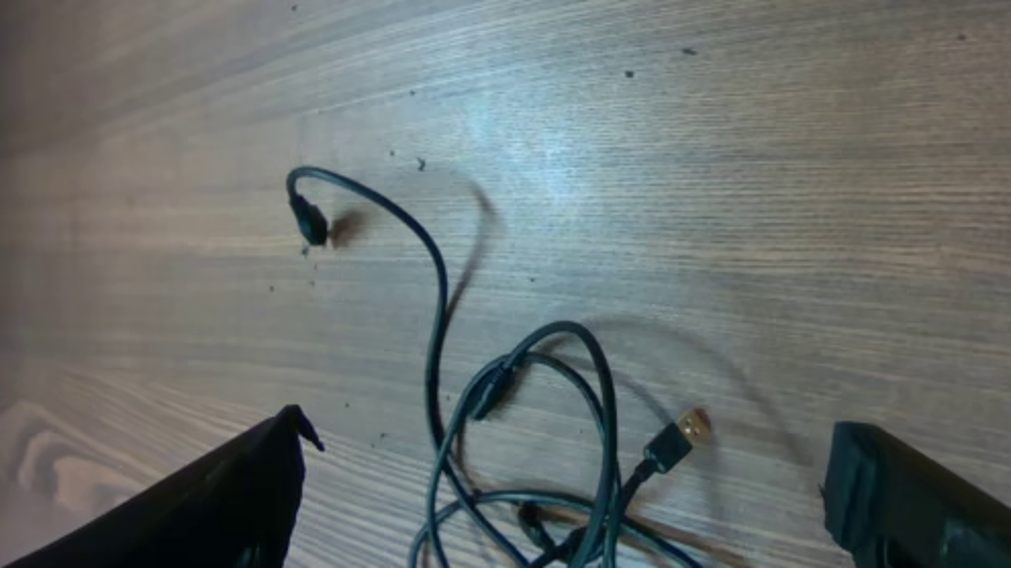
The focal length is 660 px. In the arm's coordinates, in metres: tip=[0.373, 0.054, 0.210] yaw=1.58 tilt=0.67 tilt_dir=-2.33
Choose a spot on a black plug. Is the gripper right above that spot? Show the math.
Black plug: pixel (315, 229)
Spot straight below the gripper: (827, 300)
Error right in the picture ≈ -0.334 m
Error up in the picture ≈ 0.027 m
Picture right, in the arm's axes = (cos(yaw), sin(yaw)) = (cos(1.58), sin(1.58)) = (-0.009, 1.000)
Picture up, in the arm's axes = (-sin(yaw), cos(yaw)) = (-1.000, -0.009)
Move = error right × picture right + error up × picture up = -0.334 × (-0.009, 1.000) + 0.027 × (-1.000, -0.009) = (-0.024, -0.334) m
New position = tip + move = (0.373, 0.054) + (-0.024, -0.334) = (0.349, -0.280) m
Distance to move = √((-0.024)² + (-0.334)²) = 0.335 m
Lined up (within 0.02 m)? 0.335 ≥ 0.02, so no
